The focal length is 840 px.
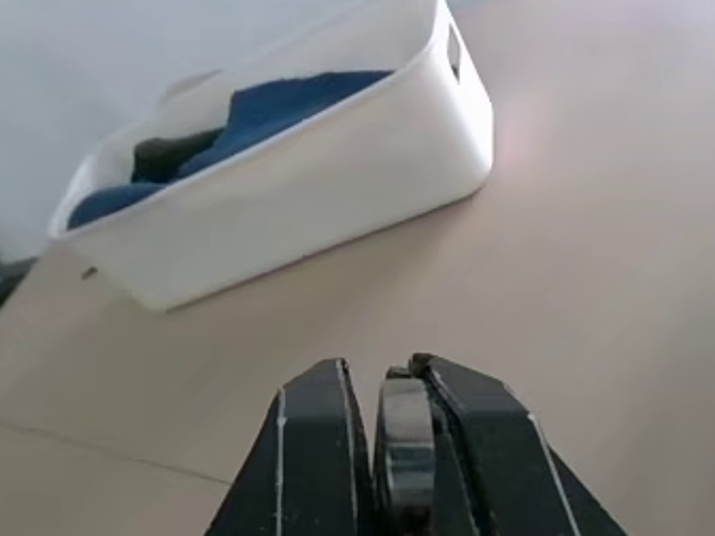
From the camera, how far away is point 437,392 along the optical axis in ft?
0.27

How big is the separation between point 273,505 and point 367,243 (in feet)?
1.36

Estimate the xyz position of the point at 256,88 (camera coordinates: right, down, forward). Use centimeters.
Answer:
(-6.1, -10.7, 50.8)

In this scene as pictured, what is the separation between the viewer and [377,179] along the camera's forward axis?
17.31 inches

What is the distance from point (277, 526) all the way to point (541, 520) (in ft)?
0.07

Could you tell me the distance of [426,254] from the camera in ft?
1.45

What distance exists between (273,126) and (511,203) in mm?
137

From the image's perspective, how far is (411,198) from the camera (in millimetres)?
448

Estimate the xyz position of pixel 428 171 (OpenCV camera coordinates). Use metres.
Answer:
(0.036, -0.048, 0.434)

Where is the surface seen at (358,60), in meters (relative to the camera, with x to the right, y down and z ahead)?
(0.000, -0.119, 0.493)

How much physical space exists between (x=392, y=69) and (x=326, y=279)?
4.92 inches

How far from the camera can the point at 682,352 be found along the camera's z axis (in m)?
0.31

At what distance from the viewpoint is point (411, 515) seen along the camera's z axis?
0.07 meters

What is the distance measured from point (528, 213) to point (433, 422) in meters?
0.35

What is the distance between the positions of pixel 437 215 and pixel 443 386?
1.253 feet

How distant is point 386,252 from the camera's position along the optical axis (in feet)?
1.51

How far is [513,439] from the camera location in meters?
0.07

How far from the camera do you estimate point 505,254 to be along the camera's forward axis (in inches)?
16.04
